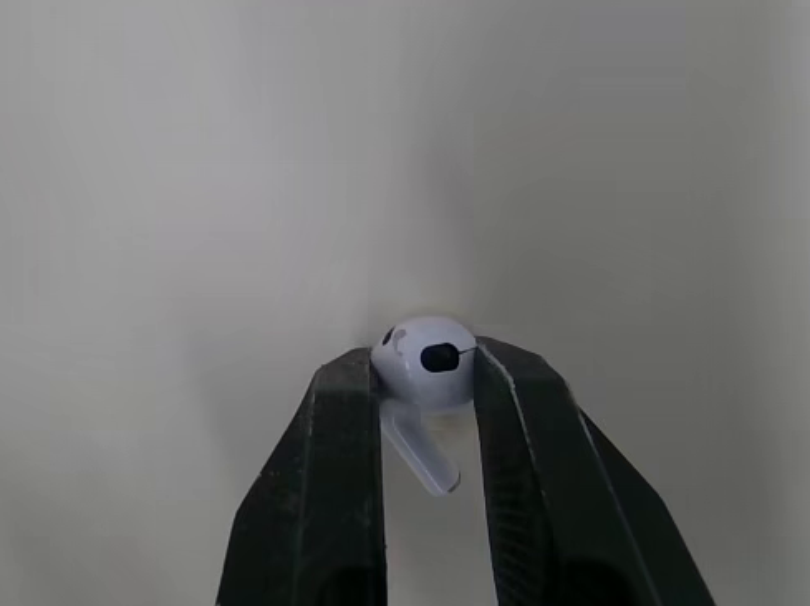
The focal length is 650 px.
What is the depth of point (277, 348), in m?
0.105
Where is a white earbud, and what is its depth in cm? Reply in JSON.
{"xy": [424, 356], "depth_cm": 9.3}
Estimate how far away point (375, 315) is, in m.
0.102
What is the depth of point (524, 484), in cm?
6.9
